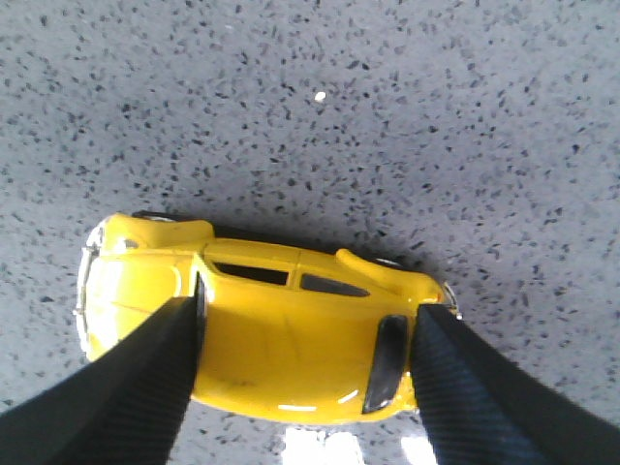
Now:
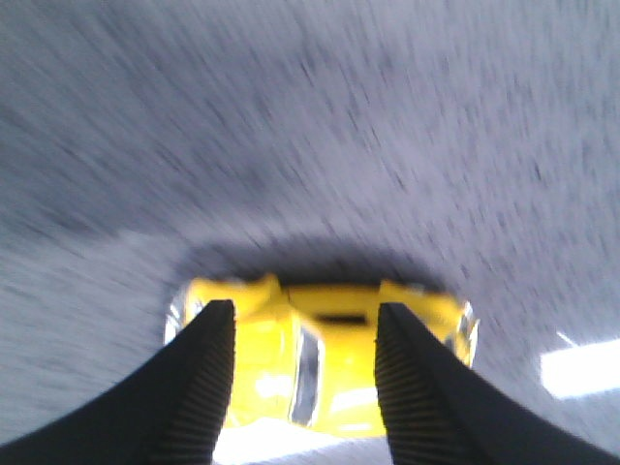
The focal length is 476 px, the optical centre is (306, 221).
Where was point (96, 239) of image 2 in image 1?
out of view
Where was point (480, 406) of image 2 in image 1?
on the gripper
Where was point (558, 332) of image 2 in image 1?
out of view
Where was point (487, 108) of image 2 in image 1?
out of view
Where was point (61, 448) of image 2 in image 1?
on the gripper
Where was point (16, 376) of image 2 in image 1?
out of view
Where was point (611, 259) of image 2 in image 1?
out of view
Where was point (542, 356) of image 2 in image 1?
out of view
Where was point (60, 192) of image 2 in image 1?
out of view
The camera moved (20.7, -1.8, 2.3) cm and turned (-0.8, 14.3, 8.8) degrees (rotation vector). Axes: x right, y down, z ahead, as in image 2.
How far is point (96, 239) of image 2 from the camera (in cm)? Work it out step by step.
Same point in image 1: out of view, so can't triangulate
Depth by eye ≈ 16.3 cm
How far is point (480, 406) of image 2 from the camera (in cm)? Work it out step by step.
Same point in image 1: it moves with the camera, so can't triangulate
Depth by eye ≈ 7.0 cm
